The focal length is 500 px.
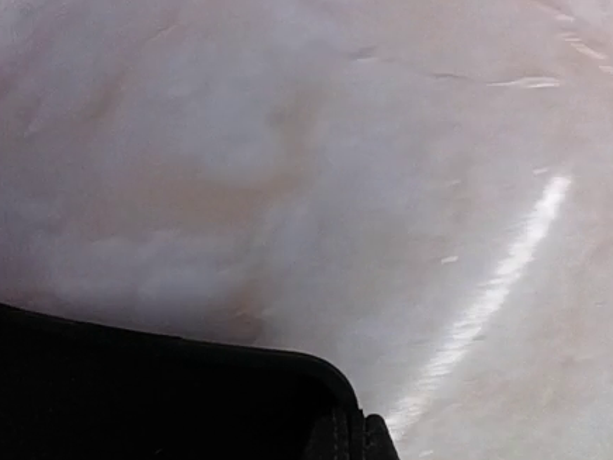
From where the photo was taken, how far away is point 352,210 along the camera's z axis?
0.14 m

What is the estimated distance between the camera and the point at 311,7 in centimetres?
14.4

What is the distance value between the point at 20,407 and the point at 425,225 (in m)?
0.13

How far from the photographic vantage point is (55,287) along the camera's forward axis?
0.434 feet

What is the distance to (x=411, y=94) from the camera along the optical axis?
144 millimetres

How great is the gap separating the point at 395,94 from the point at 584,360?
10.7 cm

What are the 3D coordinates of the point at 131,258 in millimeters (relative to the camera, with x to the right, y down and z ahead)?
(-49, 8, 135)

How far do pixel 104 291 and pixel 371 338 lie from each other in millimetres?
77

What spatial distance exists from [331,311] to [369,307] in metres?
0.01

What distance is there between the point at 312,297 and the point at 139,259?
0.05 m

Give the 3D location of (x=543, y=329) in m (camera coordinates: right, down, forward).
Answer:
(0.074, 0.033, 0.142)

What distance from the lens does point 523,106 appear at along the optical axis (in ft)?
0.48

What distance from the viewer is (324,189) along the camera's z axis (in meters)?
0.14

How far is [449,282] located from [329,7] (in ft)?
0.30

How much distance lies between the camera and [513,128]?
0.15 m

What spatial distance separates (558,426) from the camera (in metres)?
0.14

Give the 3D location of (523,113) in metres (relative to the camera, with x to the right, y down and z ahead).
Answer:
(0.070, -0.037, 0.147)

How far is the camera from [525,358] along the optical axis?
0.14 meters
